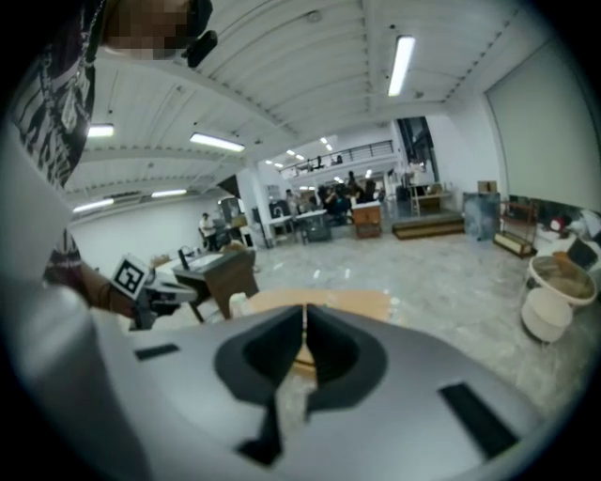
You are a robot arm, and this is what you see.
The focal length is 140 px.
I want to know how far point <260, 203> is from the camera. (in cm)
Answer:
409 centimetres
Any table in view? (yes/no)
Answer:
yes
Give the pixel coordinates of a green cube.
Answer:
I don't see any green cube in this image.
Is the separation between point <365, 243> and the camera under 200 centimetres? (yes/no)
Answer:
no
